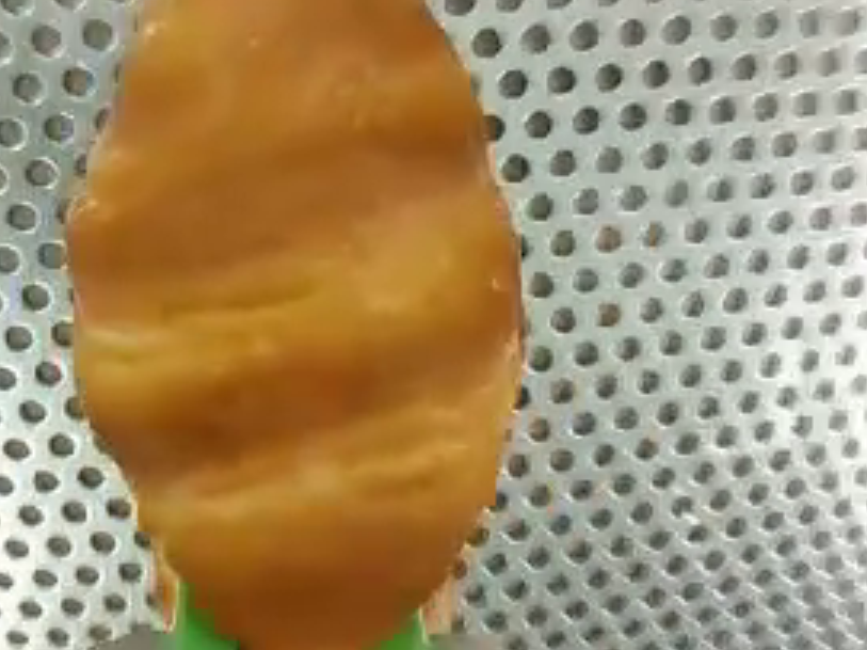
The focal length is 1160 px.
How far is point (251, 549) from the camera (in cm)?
11.2
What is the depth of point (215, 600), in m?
0.11
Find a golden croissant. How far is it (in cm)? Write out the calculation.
Position in the image: (286, 232)
Edges: (78, 302), (515, 276)
Size in pixels = √((515 - 78)² + (302 - 276)²) = 438 px
True size ≈ 4.5 cm
Depth = focal length × true size / size in pixels = 1160 × 4.5 / 438 = 11.9 cm
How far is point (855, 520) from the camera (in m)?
0.22
